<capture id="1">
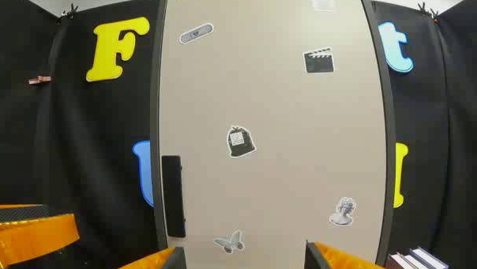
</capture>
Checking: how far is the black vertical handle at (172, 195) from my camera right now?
Around 35.4 cm
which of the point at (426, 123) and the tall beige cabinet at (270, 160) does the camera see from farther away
The point at (426, 123)
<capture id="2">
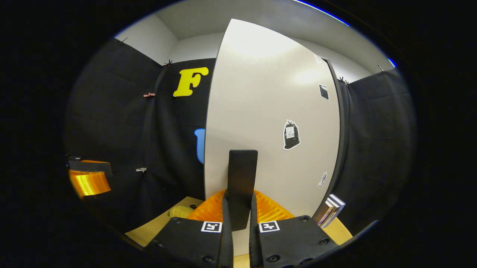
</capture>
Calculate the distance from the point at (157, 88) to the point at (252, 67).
Around 109.4 cm
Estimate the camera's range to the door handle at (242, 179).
Around 12.1 cm
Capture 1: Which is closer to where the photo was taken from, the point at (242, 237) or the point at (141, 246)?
The point at (242, 237)
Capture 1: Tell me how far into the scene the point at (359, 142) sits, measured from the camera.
Around 31.8 cm
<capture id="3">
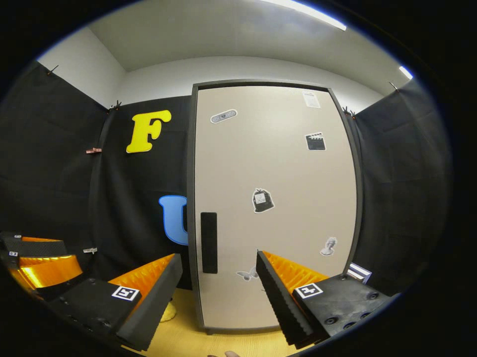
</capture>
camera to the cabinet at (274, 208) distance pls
Around 28.5 cm
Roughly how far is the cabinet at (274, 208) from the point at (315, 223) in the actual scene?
Around 8.9 cm
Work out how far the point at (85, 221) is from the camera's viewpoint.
Around 57.7 cm
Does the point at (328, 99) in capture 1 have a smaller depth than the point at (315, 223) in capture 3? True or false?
False
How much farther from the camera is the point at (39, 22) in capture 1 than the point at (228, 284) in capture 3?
56.6 cm
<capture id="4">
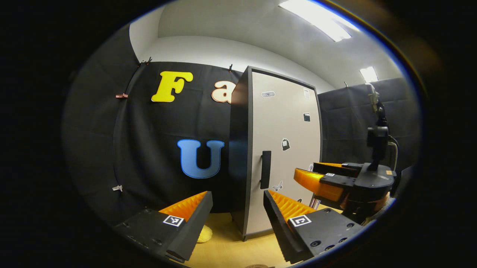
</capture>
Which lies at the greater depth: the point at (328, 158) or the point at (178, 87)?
The point at (328, 158)
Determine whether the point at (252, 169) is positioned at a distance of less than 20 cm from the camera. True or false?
False
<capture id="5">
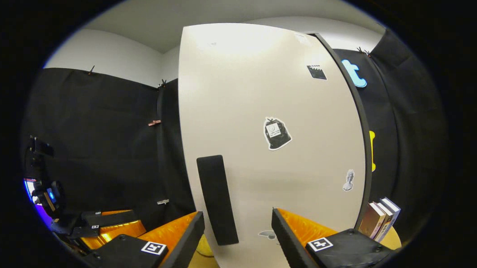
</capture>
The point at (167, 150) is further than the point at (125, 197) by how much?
Around 34.5 cm
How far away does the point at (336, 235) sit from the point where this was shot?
Around 5.7 cm
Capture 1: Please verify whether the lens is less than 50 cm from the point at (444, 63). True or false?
False
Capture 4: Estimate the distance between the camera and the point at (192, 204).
Around 10.5 cm
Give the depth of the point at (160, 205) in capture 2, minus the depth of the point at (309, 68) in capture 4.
-90.0 cm
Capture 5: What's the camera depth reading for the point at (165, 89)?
Around 114.0 cm
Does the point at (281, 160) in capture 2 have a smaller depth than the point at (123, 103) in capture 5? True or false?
True
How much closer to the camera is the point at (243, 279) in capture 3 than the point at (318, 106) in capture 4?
23.3 cm
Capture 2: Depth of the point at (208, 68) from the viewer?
Around 81.6 cm
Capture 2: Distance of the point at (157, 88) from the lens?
Around 82.8 cm
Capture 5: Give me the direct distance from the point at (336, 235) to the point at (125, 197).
Around 107.5 cm
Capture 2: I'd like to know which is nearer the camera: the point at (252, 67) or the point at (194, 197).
The point at (252, 67)
